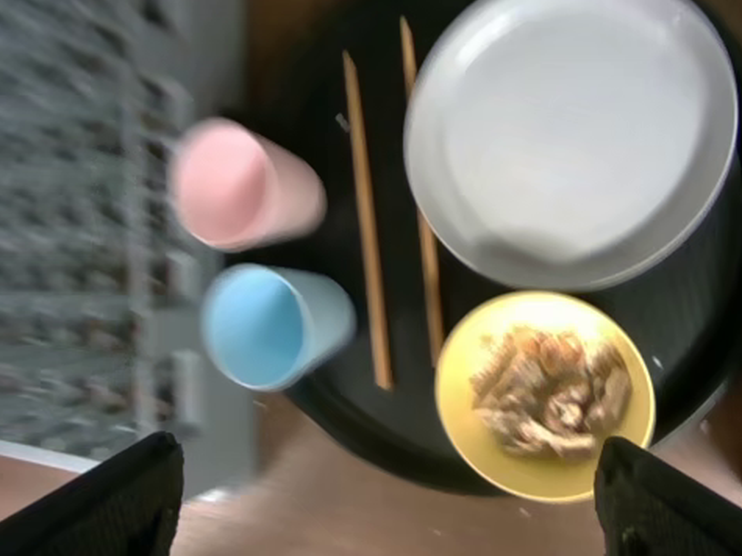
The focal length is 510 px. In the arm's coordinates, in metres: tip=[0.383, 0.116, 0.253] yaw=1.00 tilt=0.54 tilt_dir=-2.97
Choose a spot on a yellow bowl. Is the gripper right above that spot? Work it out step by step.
Yellow bowl: pixel (549, 480)
Spot straight below the gripper: (531, 319)
Error right in the image ≈ 0.014 m
Error up in the image ≈ -0.091 m
Image right, in the arm's axes = (cos(yaw), sin(yaw)) = (cos(1.00), sin(1.00)) = (0.540, 0.841)
Image up, in the arm's axes = (-sin(yaw), cos(yaw)) = (-0.841, 0.540)
Move = error right × image right + error up × image up = 0.014 × (0.540, 0.841) + (-0.091) × (-0.841, 0.540) = (0.084, -0.037) m
New position = tip + move = (0.383, 0.116) + (0.084, -0.037) = (0.467, 0.079) m
Distance to move = √(0.084² + (-0.037)²) = 0.092 m
Lined up (within 0.02 m)? 0.092 ≥ 0.02, so no
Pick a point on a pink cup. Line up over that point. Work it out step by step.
Pink cup: pixel (246, 188)
Spot straight below the gripper: (531, 319)
Error right in the image ≈ -0.182 m
Error up in the image ≈ 0.083 m
Image right, in the arm's axes = (cos(yaw), sin(yaw)) = (cos(1.00), sin(1.00)) = (0.540, 0.841)
Image up, in the arm's axes = (-sin(yaw), cos(yaw)) = (-0.841, 0.540)
Move = error right × image right + error up × image up = -0.182 × (0.540, 0.841) + 0.083 × (-0.841, 0.540) = (-0.168, -0.108) m
New position = tip + move = (0.383, 0.116) + (-0.168, -0.108) = (0.215, 0.008) m
Distance to move = √((-0.168)² + (-0.108)²) = 0.200 m
Lined up to begin with (within 0.02 m)? 0.200 ≥ 0.02, so no
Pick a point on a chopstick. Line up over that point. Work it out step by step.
Chopstick: pixel (356, 133)
Spot straight below the gripper: (531, 319)
Error right in the image ≈ -0.126 m
Error up in the image ≈ 0.127 m
Image right, in the arm's axes = (cos(yaw), sin(yaw)) = (cos(1.00), sin(1.00)) = (0.540, 0.841)
Image up, in the arm's axes = (-sin(yaw), cos(yaw)) = (-0.841, 0.540)
Move = error right × image right + error up × image up = -0.126 × (0.540, 0.841) + 0.127 × (-0.841, 0.540) = (-0.175, -0.037) m
New position = tip + move = (0.383, 0.116) + (-0.175, -0.037) = (0.208, 0.079) m
Distance to move = √((-0.175)² + (-0.037)²) = 0.179 m
Lined up to begin with (within 0.02 m)? 0.179 ≥ 0.02, so no
